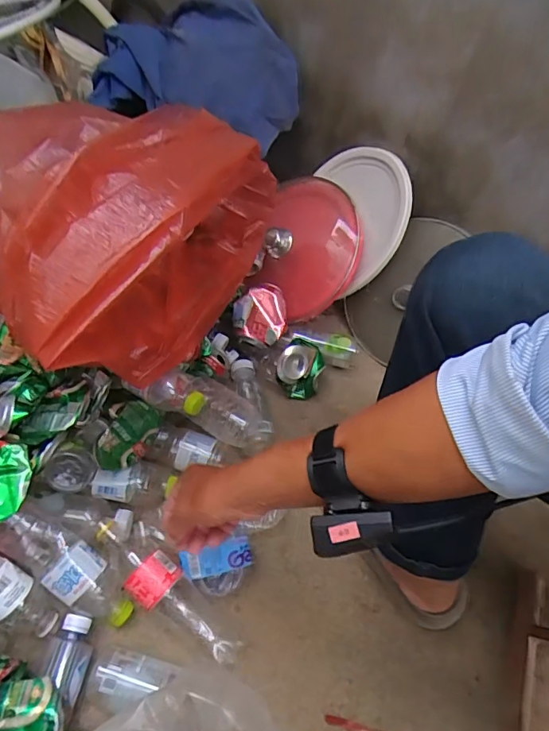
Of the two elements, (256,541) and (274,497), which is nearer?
(274,497)

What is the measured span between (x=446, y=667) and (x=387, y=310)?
1.748 feet

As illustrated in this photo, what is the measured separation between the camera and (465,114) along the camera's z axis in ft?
2.231

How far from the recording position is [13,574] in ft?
1.919

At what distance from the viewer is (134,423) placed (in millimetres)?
677

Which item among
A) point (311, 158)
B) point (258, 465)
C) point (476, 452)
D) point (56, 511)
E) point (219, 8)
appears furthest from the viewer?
point (311, 158)

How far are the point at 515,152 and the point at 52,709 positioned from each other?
2.786 ft

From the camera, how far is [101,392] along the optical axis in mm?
657

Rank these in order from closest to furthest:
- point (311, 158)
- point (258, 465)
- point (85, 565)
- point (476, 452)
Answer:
point (476, 452) < point (258, 465) < point (85, 565) < point (311, 158)

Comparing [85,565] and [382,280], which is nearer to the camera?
[85,565]

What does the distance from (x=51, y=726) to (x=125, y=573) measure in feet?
0.547

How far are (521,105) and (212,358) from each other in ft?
1.744

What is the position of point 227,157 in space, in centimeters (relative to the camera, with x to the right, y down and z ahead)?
(-6.2, -27.8, 64.8)

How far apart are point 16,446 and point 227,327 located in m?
0.388

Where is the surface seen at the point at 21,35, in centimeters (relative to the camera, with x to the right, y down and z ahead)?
(-54.3, -71.1, 104.4)

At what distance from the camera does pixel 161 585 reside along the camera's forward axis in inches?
23.70

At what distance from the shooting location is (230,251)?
0.772m

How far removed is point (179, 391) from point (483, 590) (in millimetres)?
518

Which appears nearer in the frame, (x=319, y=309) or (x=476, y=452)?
(x=476, y=452)

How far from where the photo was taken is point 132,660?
0.572 metres

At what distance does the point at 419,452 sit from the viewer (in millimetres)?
349

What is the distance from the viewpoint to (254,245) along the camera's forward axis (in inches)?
30.26

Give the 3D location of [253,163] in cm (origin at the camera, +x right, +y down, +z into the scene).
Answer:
(-2.9, -28.1, 67.4)
